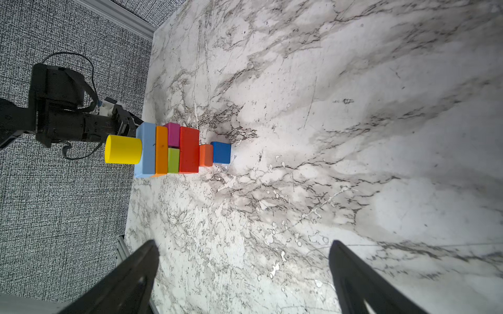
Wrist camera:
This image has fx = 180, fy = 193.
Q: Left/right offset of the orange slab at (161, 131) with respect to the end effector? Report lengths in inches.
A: 4.1 inches to the left
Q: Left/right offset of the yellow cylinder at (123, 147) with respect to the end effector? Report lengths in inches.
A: 5.1 inches to the left
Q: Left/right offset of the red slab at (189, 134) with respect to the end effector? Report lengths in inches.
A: 2.9 inches to the left
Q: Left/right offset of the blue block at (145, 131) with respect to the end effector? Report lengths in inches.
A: 4.6 inches to the left
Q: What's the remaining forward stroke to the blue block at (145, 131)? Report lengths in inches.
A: 5.5 inches
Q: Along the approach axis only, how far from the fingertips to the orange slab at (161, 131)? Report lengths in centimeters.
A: 15.0 centimeters
